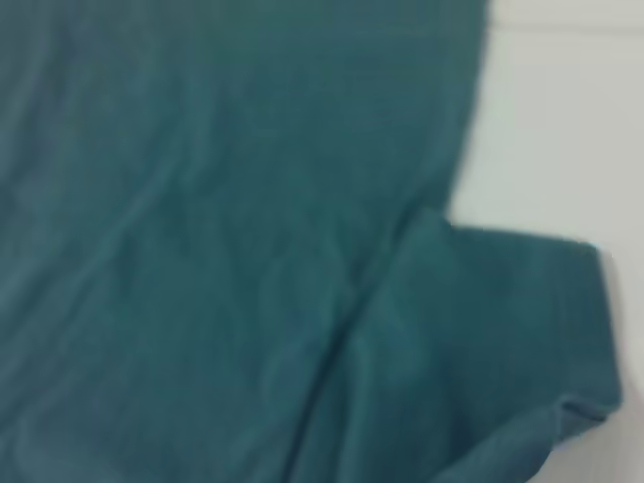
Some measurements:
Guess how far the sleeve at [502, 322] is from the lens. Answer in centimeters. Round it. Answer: 26
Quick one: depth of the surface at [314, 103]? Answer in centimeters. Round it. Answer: 34
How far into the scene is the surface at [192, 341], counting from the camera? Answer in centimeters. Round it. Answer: 27
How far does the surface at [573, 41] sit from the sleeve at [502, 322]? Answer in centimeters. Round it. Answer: 18
